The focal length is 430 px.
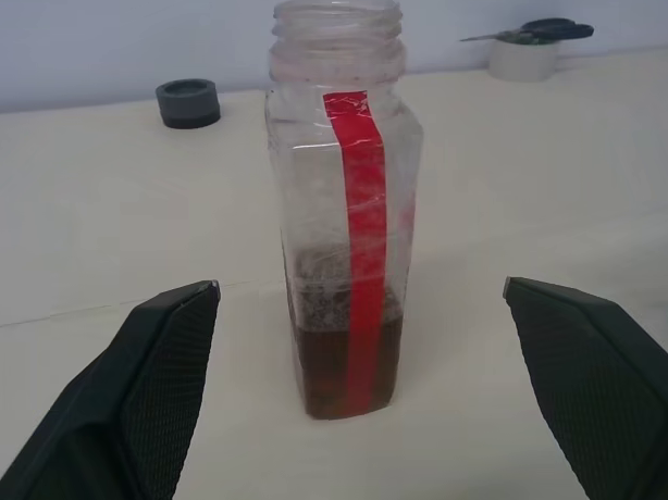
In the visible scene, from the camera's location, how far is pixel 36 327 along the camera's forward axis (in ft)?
0.75

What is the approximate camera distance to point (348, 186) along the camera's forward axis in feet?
0.42

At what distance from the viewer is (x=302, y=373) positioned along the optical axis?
176 mm

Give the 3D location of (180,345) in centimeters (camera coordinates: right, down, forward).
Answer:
(-2.8, 1.7, 7.7)

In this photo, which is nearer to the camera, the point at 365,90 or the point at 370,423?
the point at 365,90

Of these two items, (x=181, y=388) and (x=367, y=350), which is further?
(x=367, y=350)

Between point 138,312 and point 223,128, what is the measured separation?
1.314 feet

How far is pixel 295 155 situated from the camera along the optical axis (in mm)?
125

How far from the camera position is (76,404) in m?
0.06

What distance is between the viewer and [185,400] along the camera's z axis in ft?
0.25

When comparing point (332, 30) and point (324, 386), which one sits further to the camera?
point (324, 386)

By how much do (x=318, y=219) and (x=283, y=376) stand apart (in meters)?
0.10

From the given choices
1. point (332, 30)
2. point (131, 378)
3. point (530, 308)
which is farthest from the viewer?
point (332, 30)

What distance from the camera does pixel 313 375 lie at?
17.1cm

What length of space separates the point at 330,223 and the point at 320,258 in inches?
0.55

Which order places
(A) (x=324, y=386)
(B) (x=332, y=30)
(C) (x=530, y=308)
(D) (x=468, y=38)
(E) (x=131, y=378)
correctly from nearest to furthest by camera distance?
(E) (x=131, y=378)
(C) (x=530, y=308)
(B) (x=332, y=30)
(A) (x=324, y=386)
(D) (x=468, y=38)

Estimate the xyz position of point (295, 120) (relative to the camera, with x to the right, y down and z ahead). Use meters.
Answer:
(-0.012, -0.039, 0.130)

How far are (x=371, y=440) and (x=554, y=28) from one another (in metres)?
0.58

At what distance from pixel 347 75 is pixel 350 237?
0.05 metres

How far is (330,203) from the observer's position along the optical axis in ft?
0.43

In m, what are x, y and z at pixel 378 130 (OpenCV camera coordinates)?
(0.013, -0.034, 0.125)

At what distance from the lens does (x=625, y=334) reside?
0.07 m

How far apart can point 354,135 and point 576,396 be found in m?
0.09
